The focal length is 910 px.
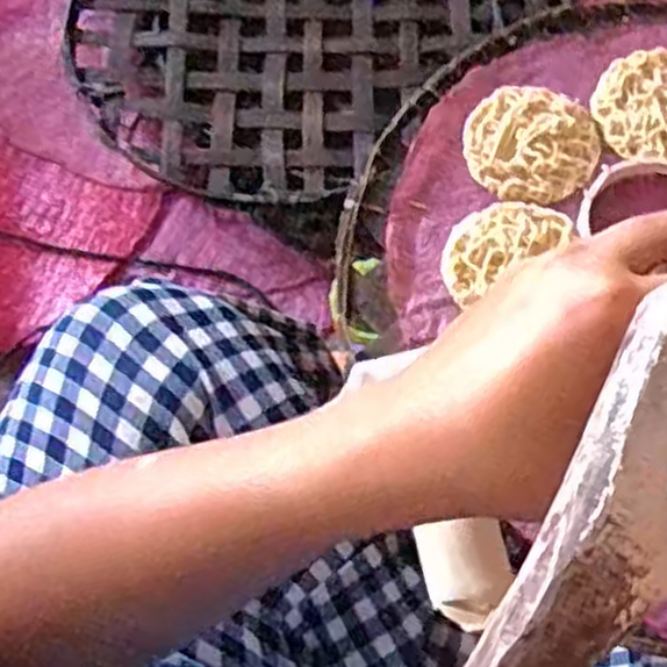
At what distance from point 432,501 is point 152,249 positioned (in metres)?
0.556

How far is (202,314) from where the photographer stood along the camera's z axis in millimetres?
526

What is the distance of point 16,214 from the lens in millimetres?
786

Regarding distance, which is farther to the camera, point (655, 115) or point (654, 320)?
point (655, 115)

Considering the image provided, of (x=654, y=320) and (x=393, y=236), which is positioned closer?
(x=654, y=320)

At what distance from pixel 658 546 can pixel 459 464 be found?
5.8 cm

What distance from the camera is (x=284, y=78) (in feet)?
2.560

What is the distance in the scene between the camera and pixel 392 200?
1.670ft

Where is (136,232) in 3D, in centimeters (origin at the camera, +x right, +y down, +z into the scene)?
(-15.8, -8.2, 77.0)

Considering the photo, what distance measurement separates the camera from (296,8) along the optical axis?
2.665 ft

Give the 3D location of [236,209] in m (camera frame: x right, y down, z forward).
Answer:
(-0.076, -0.099, 0.751)

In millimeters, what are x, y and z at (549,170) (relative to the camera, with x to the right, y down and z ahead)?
(123, -93, 507)

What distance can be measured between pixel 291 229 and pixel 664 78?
0.316 m

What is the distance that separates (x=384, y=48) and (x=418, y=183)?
1.027 feet

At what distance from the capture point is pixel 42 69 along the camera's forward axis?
2.702ft

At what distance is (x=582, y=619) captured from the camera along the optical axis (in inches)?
7.96

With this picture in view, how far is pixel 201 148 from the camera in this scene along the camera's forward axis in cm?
74.7

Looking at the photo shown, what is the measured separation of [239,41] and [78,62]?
0.134m

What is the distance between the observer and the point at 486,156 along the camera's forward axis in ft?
1.678

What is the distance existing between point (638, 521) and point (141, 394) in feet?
1.040
